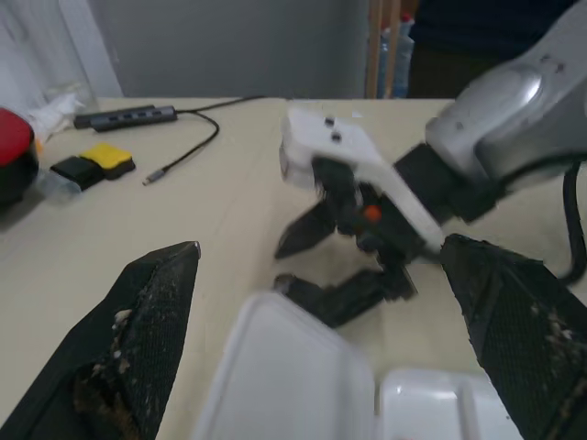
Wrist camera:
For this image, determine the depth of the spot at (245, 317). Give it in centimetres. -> ~17.6 cm
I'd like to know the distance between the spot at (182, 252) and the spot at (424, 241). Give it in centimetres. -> ~15.6 cm
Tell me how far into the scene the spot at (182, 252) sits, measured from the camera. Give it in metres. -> ~0.090 m
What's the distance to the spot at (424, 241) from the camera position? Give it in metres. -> ~0.208 m
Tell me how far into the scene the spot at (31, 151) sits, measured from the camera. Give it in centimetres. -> ~39.2 cm
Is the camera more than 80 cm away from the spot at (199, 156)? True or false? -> False
